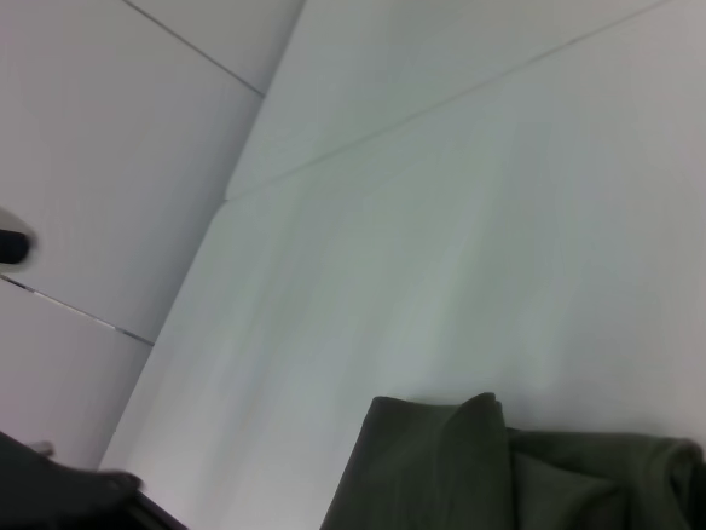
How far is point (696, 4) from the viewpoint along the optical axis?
0.446m

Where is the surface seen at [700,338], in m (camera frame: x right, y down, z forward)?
(0.157, 0.033, 0.335)

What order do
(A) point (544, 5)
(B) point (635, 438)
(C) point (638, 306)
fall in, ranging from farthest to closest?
(A) point (544, 5) → (C) point (638, 306) → (B) point (635, 438)

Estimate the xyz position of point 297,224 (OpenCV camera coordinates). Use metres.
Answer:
(-0.058, -0.043, 0.774)

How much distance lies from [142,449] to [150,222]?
34.8 centimetres

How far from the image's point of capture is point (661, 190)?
396mm

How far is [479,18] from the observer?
26.34 inches

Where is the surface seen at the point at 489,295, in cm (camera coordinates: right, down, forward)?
(8.7, 2.0, 46.6)

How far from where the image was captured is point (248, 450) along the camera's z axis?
2.042 feet

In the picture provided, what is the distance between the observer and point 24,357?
94.1cm

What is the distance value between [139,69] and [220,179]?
189mm

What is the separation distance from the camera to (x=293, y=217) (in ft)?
2.610

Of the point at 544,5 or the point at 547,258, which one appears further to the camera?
the point at 544,5

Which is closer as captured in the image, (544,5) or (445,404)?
(445,404)

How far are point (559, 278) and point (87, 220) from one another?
74.6 centimetres

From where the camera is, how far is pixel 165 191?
3.455 feet

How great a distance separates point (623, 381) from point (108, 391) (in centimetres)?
79.7

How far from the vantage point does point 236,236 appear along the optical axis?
911mm

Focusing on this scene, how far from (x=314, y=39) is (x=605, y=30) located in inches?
23.90

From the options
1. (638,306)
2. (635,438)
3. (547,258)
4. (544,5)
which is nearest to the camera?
(635,438)

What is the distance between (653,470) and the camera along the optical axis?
0.290 metres

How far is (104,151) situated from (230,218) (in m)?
0.204

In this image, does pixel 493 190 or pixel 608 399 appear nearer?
pixel 608 399
